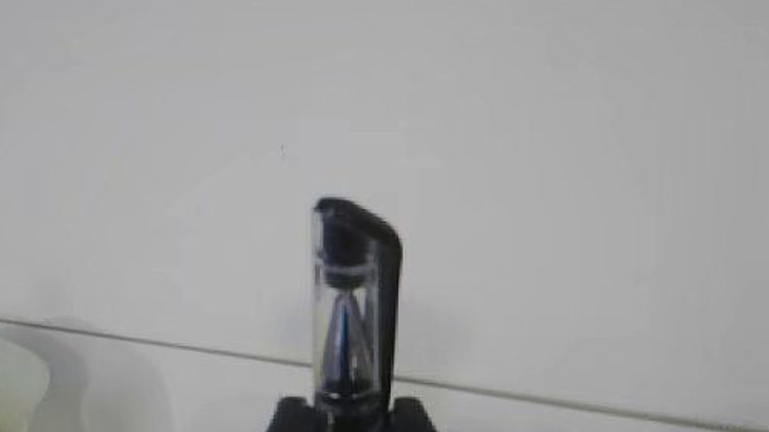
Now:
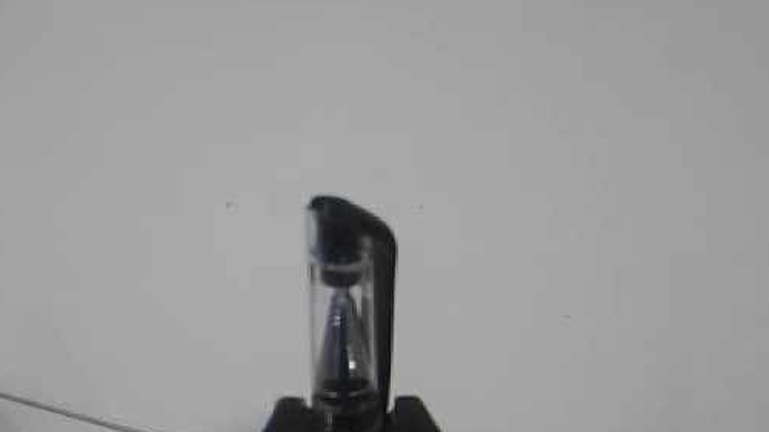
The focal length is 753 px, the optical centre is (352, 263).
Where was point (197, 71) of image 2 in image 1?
[226, 18]
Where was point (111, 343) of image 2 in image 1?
[212, 287]
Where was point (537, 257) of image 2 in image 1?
[560, 163]
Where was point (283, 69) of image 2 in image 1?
[306, 5]
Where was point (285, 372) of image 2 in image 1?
hidden
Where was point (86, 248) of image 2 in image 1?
[170, 206]
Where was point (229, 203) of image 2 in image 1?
[283, 148]
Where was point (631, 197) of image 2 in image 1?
[640, 93]
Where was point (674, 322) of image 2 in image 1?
[682, 207]
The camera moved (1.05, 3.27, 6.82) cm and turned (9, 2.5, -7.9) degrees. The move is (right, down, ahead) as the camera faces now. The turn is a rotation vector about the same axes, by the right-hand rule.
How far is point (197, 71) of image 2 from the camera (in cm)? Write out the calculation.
Match in image 1: (226, 18)
Lens distortion: small
Without the rotation = (226, 18) rotated by (-9, -2.5, 7.9) degrees = (224, 125)
Shift in y = 125 − 71 = 54 px
Pixels from centre = 125 − 263 = -138 px
Depth = (focal length × move down − pixels from centre × move ahead) / shift = (753 × 3.27 − (-138) × 6.82) / 54 = (2462.31 − (-941.16)) / 54 = 3403.47 / 54 = 63.0 cm
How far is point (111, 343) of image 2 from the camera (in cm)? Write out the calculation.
Match in image 1: (212, 287)
Lens distortion: small
Without the rotation = (212, 287) rotated by (-9, -2.5, 7.9) degrees = (165, 385)
Shift in x = 165 − 111 = 54 px
Pixels from centre = 165 − 352 = -187 px
Depth = (focal length × move right − pixels from centre × move ahead) / shift = (753 × 1.05 − (-187) × 6.82) / 54 = (790.65 − (-1275.34)) / 54 = 2065.99 / 54 = 38.3 cm
